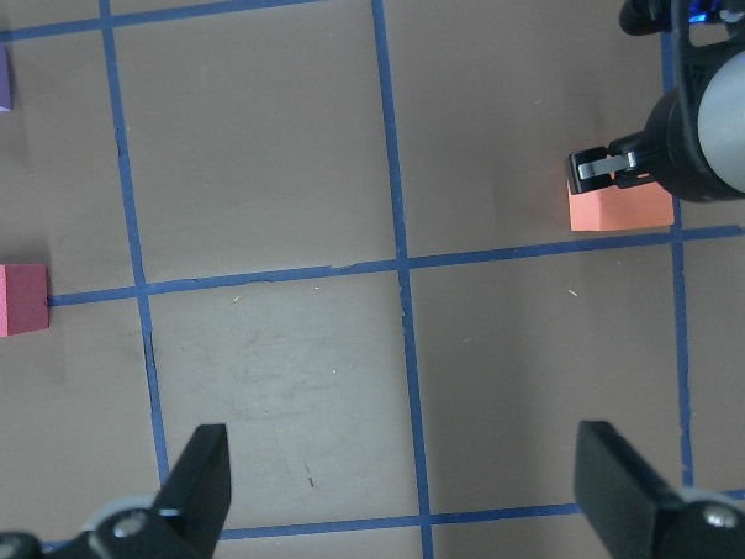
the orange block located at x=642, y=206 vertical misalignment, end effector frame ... 4.6 cm up
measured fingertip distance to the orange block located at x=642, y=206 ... 36.6 cm
